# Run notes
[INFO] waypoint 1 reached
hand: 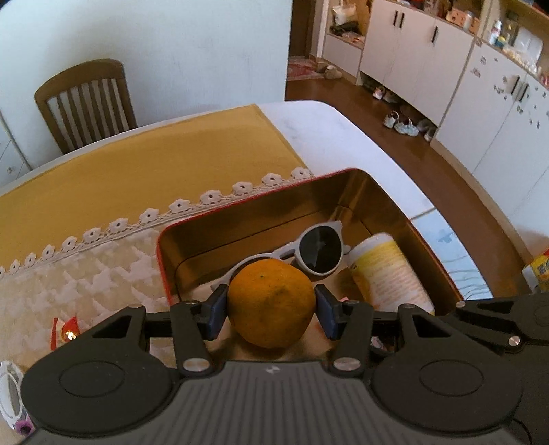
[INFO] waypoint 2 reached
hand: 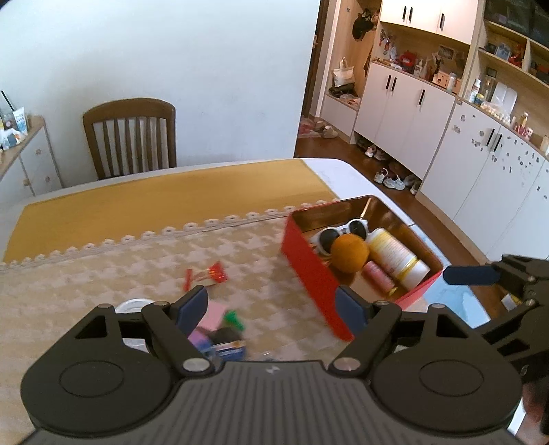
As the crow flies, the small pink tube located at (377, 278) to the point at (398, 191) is 1959 mm.
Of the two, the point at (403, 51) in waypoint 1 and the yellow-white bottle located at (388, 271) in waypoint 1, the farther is the point at (403, 51) in waypoint 1.
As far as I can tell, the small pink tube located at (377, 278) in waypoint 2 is 338 mm from the camera.
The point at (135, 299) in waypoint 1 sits 197 mm from the camera.
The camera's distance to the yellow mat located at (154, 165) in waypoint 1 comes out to 289 mm.
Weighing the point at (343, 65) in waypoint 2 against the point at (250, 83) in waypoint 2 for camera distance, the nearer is the point at (250, 83) in waypoint 2.
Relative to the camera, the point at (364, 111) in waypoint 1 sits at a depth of 1837 mm.
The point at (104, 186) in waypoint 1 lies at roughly 268 mm from the camera.
